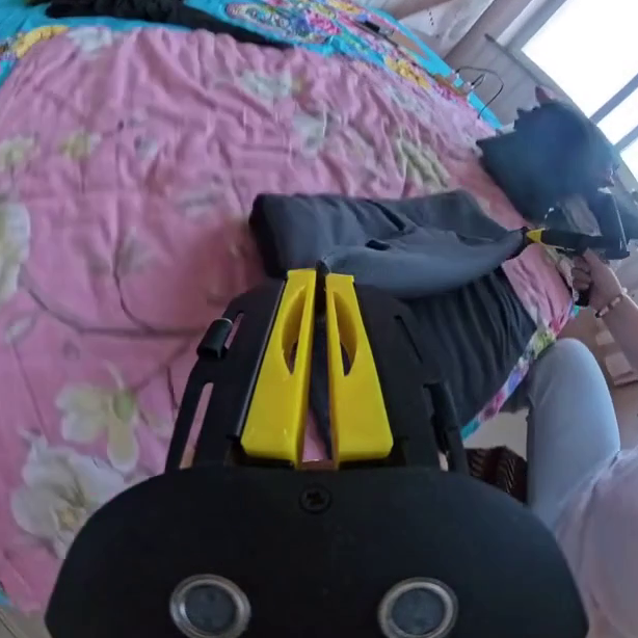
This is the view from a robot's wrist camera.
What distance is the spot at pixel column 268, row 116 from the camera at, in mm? 371 mm
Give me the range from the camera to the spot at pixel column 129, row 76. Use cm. 27.5 cm
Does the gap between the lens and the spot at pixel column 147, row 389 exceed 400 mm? no
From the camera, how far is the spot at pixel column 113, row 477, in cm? 17.5 cm
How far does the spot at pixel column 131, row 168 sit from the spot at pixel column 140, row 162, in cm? 1.4 cm
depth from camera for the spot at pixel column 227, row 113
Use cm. 33.5 cm
